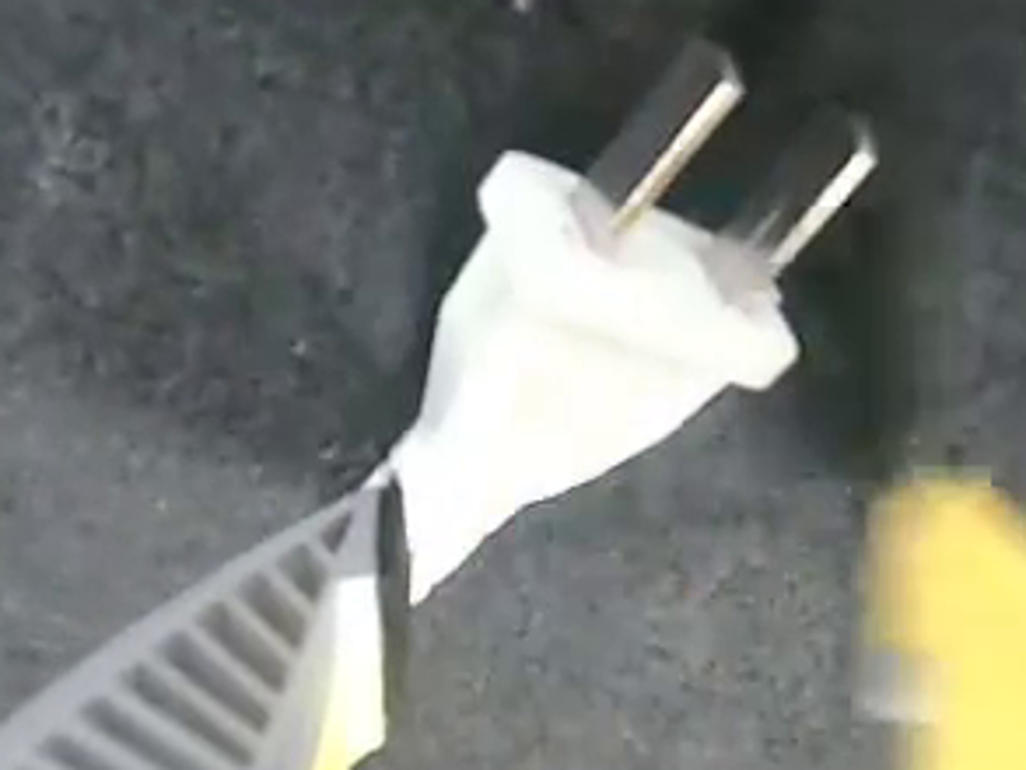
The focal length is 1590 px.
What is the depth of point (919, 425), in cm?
12.5
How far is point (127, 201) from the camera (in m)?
0.12
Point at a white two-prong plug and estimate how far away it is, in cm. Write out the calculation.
Pixel: (597, 316)
Opposite edges: (511, 156), (678, 427)
Size in the image = √((678 − 511)² + (427 − 156)²) = 318 px
Physical size ≈ 2.3 cm
Depth = focal length × physical size ÷ size in the image = 1590 × 2.3 ÷ 318 = 11.5 cm
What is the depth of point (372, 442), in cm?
12.4
